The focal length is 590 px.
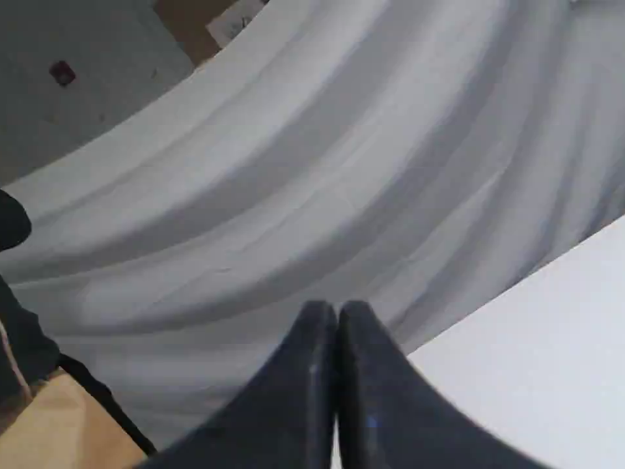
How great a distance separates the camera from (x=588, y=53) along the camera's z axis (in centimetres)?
111.5

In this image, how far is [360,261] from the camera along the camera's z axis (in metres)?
1.29

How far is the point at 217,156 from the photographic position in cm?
118.2

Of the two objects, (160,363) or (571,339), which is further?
(160,363)

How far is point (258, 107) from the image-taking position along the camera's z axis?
115.4 cm

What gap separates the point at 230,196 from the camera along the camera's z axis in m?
1.22

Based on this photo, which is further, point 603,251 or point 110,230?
point 110,230

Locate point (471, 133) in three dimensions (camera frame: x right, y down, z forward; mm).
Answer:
(315, -199, 1153)

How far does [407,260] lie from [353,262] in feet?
0.39

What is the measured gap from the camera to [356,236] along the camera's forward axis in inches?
48.80

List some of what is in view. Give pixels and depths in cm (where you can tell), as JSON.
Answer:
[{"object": "table", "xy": [596, 338], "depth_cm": 52.8}, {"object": "bag", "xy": [43, 430]}]

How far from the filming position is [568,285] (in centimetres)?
62.9

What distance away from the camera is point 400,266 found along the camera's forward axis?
1.30m

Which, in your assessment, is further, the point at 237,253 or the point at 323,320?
the point at 237,253

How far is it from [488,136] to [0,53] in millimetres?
3029

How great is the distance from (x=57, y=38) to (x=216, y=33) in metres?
0.86

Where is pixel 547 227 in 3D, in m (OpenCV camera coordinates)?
(0.482, -0.014, 1.203)

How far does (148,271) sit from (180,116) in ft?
1.14
